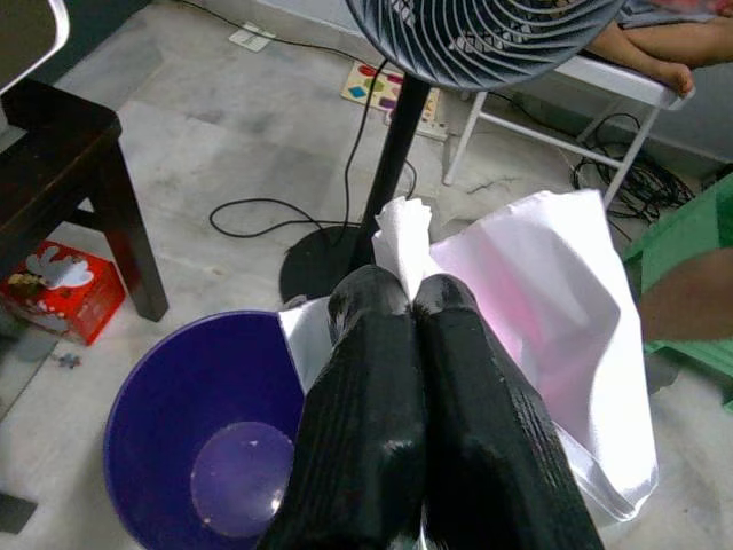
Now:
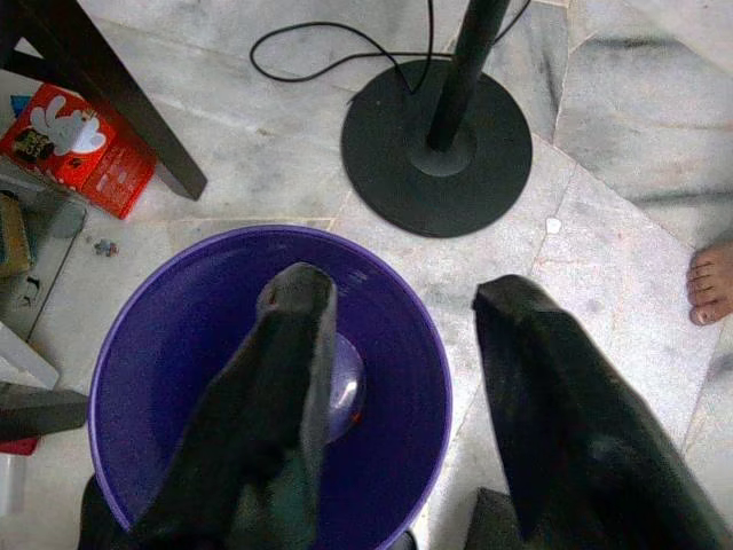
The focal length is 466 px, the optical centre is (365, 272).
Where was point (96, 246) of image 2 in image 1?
[61, 360]
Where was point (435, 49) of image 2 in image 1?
[350, 220]
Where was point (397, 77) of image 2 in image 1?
[322, 236]
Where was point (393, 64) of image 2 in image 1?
[319, 228]
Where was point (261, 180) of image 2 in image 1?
[214, 306]
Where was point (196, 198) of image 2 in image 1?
[158, 320]
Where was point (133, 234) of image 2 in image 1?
[98, 349]
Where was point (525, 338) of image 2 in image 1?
on the gripper
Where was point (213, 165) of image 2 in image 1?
[174, 295]
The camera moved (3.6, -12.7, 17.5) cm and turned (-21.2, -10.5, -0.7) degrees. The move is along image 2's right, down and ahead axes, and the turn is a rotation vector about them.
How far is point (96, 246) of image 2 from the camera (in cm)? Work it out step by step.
Match in image 1: (61, 360)
Lens distortion: small
Corrected for the turn = (61, 360) rotated by (21.2, 10.5, 0.7) degrees = (171, 182)
Disparity in x = 171 - 96 = 75 px
Pixels from centre = 171 - 365 = -194 px
Depth = (focal length * move right - pixels from centre * move ahead) / disparity = (466 * 3.6 - (-194) * 17.5) / 75 = (1677.6 - (-3395)) / 75 = 5072.6 / 75 = 67.6 cm
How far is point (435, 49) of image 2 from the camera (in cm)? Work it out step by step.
Match in image 1: (350, 220)
Lens distortion: small
Corrected for the turn = (350, 220) rotated by (21.2, 10.5, 0.7) degrees = (442, 27)
Disparity in y = 27 - 49 = -22 px
Pixels from centre = 27 - 272 = -245 px
Depth = (focal length * move down - pixels from centre * move ahead) / disparity = (466 * (-12.7) - (-245) * 17.5) / (-22) = (-5918.2 - (-4287.5)) / (-22) = -1630.7 / (-22) = 74.1 cm
